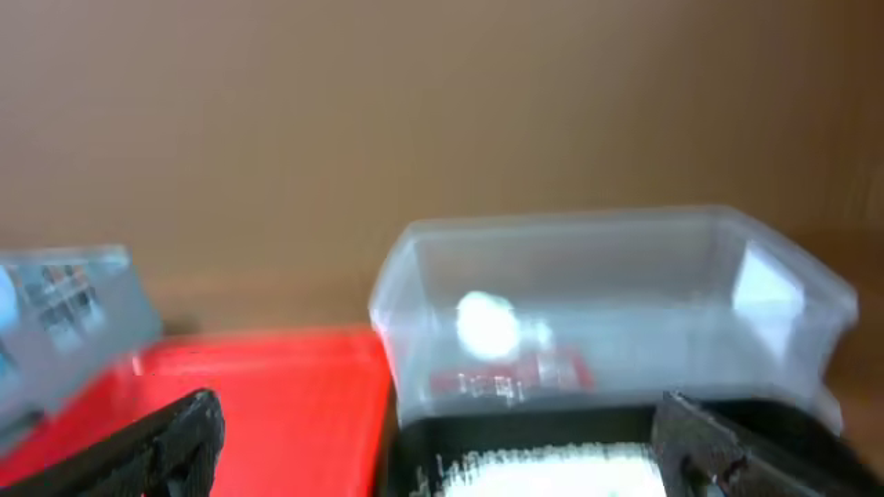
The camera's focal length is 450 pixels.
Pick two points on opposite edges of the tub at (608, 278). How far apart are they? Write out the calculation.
True span ≈ 30.6 cm
Edges: (369, 311), (854, 320)
Span in pixels = √((854 − 369)² + (320 − 311)²) = 485 px
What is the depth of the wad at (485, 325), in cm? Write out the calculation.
True span ≈ 5.7 cm
Edges: (456, 325), (518, 325)
Span in pixels = 518 − 456 = 62 px
Distance = focal length × true span / span in pixels = 450 × 5.7 / 62 = 41.4 cm
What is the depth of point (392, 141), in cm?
58.3
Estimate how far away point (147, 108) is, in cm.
58.1
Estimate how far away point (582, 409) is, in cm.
30.8
